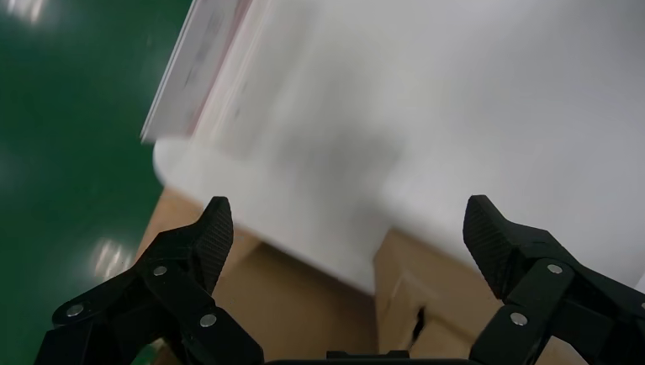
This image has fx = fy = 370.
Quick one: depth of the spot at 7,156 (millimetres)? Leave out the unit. 974
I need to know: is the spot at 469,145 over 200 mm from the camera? yes
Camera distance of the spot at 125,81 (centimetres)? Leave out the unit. 94.4
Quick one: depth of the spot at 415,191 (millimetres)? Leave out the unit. 348
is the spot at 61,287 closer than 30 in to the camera no
